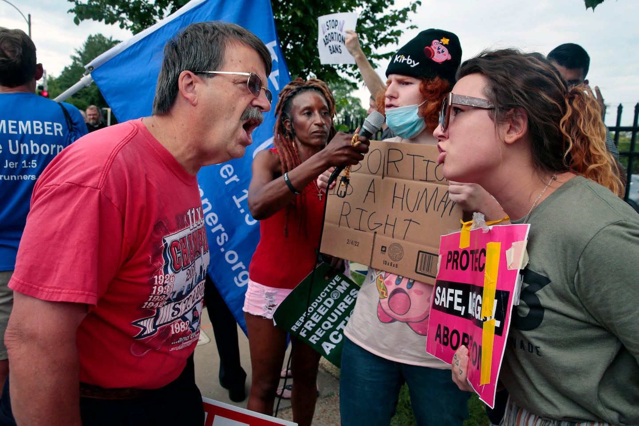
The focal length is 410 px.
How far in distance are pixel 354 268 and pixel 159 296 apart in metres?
5.46

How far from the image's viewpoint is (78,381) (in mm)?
1137

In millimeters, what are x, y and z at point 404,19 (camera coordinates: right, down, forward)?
(1883, -4300, 9234)

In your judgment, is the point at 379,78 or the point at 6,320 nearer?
the point at 6,320

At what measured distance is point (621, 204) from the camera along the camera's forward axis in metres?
1.13

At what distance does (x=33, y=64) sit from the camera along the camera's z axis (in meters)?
2.69

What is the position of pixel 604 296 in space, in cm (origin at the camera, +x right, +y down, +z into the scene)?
(72, 21, 105)

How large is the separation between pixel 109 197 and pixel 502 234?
3.72ft

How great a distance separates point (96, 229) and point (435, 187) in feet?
4.32

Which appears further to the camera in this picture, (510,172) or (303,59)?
(303,59)

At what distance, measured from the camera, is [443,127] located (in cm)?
149

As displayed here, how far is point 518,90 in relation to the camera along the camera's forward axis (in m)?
1.28

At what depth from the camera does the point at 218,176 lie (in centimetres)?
351

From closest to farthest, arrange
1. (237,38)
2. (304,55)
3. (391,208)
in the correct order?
(237,38), (391,208), (304,55)

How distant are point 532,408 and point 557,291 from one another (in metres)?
0.39

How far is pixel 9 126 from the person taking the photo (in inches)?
98.2

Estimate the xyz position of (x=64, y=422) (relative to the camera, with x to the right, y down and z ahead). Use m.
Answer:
(-0.68, 0.56, 1.10)

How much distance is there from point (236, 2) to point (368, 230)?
102 inches

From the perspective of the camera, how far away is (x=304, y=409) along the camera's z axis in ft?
8.55

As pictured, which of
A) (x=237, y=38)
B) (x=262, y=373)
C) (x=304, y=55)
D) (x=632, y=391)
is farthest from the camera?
(x=304, y=55)

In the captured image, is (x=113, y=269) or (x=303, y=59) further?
(x=303, y=59)

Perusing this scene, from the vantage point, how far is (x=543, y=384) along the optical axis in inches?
47.7

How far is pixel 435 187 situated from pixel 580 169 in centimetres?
60
